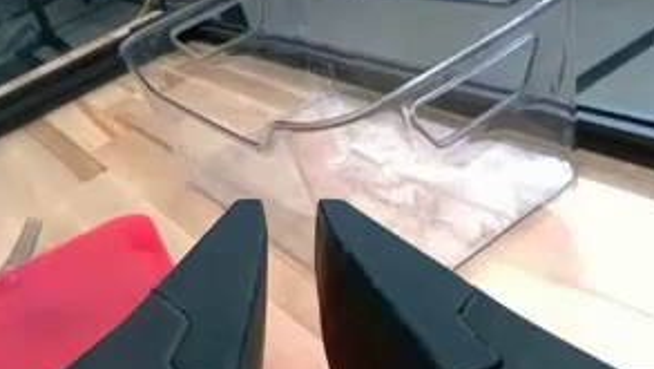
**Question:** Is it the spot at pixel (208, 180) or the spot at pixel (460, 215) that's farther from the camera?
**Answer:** the spot at pixel (208, 180)

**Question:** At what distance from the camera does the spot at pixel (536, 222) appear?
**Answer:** 37.1 cm

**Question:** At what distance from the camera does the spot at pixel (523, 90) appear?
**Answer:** 33.9 cm

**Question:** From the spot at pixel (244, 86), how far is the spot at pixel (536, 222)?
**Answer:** 32.2 cm

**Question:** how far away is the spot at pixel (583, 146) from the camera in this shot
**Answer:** 41.2 cm

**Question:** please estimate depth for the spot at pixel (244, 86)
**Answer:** 62.3 cm

